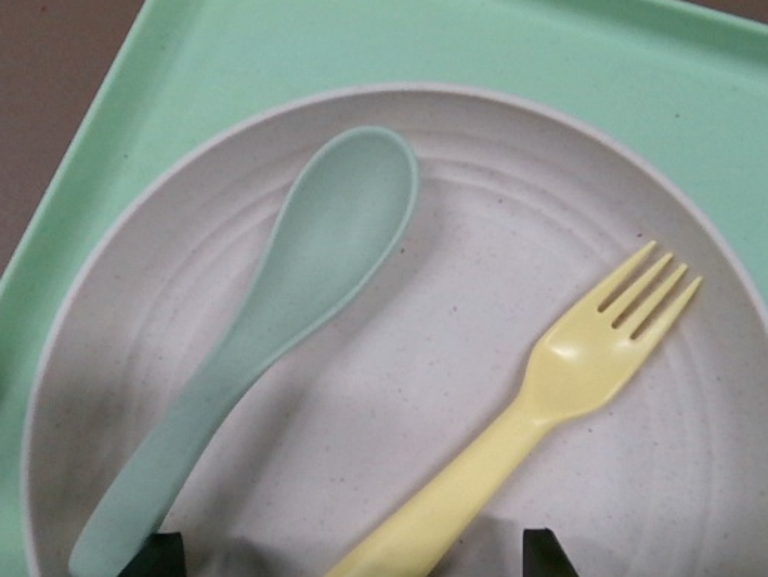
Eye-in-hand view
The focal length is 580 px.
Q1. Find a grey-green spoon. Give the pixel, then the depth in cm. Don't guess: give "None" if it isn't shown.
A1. column 263, row 336, 16.0 cm

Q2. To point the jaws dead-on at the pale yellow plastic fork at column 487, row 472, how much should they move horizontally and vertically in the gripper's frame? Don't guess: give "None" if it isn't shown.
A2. 3.7 cm to the right and 2.1 cm up in the tool frame.

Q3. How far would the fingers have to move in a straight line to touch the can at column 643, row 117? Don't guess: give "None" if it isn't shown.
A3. None

